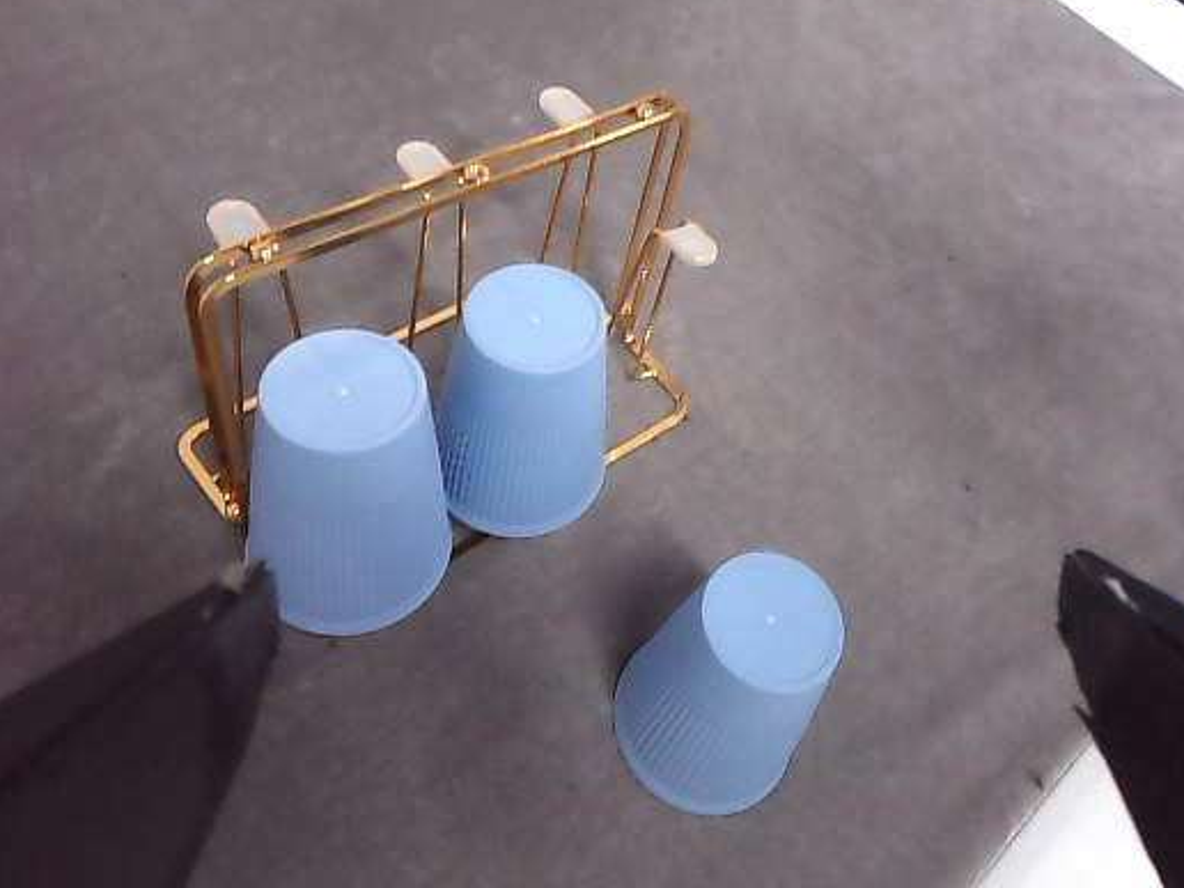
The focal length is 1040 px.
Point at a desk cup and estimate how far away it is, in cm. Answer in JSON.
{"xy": [726, 682], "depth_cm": 37.6}
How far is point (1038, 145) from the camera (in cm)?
82.9
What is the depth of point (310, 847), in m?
0.41
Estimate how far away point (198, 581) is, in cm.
46.7
